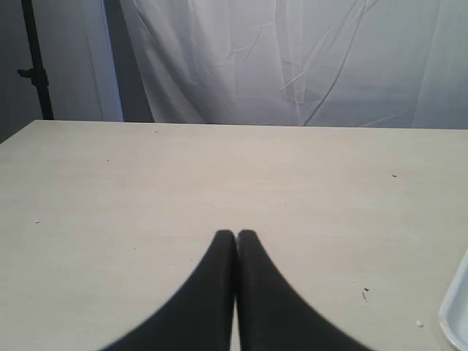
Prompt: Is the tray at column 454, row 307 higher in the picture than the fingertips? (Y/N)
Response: N.

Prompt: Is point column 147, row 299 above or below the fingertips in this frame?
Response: Below.

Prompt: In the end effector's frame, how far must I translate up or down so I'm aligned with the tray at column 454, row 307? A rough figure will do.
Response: Down 16 centimeters.

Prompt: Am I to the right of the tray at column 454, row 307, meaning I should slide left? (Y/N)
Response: N.

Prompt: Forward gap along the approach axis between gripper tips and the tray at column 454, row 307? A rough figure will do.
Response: Roughly 15 centimeters.

